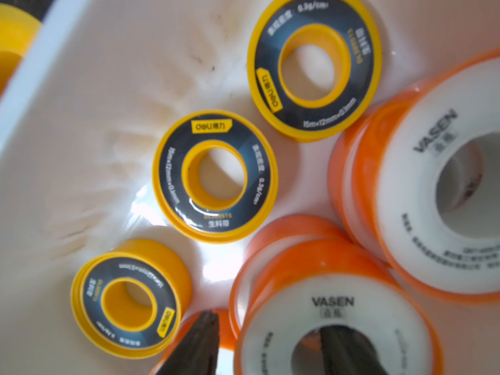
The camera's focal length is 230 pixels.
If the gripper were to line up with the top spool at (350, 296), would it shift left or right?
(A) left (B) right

(B)

